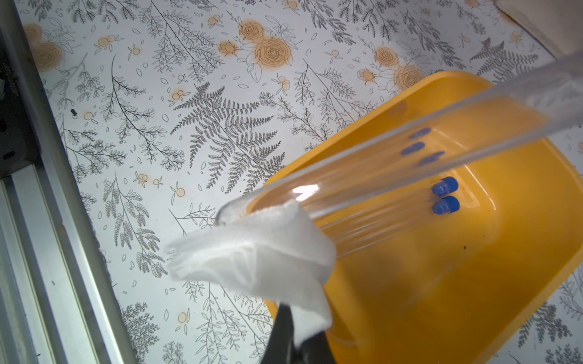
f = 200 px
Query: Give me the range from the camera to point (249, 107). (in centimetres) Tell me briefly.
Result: Point (249, 107) sits 23.3 cm from the camera.
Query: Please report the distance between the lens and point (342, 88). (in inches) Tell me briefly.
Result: The distance from the camera to point (342, 88) is 9.6 in.
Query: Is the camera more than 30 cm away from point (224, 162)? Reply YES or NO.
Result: NO
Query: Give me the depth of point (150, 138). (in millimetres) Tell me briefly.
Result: The depth of point (150, 138) is 219 mm.
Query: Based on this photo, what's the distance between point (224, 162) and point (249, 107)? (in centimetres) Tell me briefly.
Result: The Euclidean distance from point (224, 162) to point (249, 107) measures 6.7 cm.
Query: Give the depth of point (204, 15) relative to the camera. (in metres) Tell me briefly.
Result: Measured from the camera, point (204, 15) is 0.261 m away.
